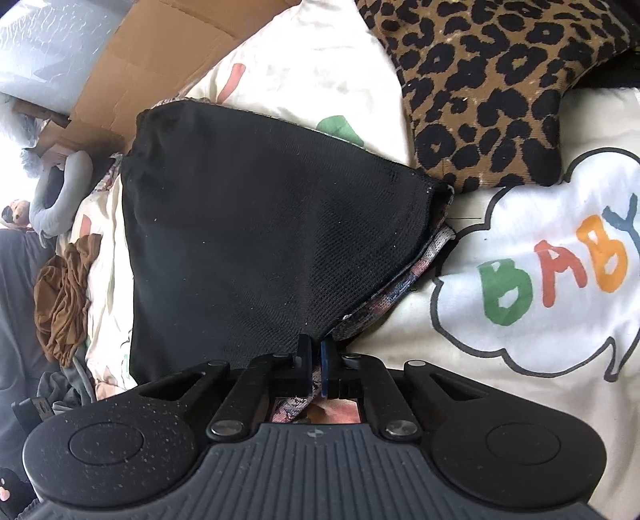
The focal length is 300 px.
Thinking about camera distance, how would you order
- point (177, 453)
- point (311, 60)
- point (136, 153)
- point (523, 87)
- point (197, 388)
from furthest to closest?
point (136, 153), point (311, 60), point (523, 87), point (197, 388), point (177, 453)

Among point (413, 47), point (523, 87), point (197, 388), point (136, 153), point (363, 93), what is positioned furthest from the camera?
point (136, 153)

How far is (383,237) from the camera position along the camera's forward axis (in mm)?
151

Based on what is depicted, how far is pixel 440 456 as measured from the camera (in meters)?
0.046

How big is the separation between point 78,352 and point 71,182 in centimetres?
43.7

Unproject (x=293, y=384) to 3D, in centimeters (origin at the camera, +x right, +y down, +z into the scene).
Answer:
(-0.8, 3.5, 8.6)

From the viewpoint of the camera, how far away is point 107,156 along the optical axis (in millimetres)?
643

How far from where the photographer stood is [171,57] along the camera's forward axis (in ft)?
1.302

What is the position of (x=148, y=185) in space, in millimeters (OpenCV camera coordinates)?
(-242, -117, 362)

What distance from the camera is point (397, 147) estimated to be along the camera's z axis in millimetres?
176

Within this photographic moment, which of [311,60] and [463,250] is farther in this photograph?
[311,60]

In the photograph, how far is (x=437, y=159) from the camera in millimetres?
153

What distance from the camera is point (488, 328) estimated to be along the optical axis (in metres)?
0.134

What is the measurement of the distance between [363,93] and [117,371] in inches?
21.45

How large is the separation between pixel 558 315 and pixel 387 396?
0.376 ft

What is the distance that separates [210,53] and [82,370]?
2.394 feet

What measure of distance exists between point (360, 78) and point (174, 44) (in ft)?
1.316

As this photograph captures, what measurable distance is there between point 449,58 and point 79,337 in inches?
32.11

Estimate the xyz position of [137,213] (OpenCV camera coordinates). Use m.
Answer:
(-0.259, -0.079, 0.363)

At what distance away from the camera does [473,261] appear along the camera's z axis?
15.2 centimetres

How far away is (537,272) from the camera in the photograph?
0.400 ft

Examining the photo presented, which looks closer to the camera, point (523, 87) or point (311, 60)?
point (523, 87)
